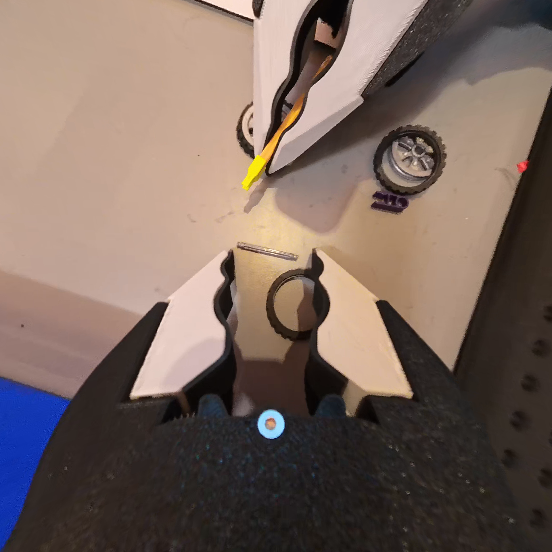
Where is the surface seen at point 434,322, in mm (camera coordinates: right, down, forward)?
(107, 32, 157)

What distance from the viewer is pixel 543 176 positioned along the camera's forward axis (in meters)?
0.158

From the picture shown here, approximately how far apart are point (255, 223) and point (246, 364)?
0.309 ft

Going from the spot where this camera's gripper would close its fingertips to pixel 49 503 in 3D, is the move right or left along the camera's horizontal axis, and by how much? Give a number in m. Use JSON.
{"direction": "left", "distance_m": 0.043}

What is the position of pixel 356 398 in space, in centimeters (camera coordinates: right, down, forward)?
(2.2, 3.3, 6.3)

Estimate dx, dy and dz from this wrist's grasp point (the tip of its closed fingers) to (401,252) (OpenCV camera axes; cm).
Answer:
(8.8, -0.1, 1.0)

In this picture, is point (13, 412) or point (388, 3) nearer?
point (388, 3)

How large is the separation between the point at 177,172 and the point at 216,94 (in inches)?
2.59

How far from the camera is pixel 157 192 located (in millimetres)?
159

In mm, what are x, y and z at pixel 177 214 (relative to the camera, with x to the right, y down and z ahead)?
(-67, -42, 158)

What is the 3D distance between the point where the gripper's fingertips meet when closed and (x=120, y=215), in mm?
108

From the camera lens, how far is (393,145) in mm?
164

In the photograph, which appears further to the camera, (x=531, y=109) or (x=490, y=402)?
(x=531, y=109)

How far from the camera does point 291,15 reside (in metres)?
0.103

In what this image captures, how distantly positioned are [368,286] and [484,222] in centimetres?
9.8

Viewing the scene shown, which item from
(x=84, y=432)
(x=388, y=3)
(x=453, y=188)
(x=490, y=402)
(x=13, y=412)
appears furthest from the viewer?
(x=453, y=188)

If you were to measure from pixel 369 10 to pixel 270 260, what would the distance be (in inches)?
4.87

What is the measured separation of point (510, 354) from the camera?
138mm

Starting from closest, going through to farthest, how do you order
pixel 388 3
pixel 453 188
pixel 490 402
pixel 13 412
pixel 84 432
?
pixel 84 432, pixel 388 3, pixel 13 412, pixel 490 402, pixel 453 188

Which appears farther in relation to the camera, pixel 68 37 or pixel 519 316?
pixel 68 37

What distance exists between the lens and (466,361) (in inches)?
5.83

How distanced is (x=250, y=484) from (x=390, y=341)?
0.183ft

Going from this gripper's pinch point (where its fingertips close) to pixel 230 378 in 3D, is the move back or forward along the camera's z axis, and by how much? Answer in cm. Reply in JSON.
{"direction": "back", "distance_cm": 7.5}

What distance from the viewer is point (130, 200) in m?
0.158

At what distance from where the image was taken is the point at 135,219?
156 millimetres

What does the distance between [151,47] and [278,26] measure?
125 mm

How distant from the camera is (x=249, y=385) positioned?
14.8 cm
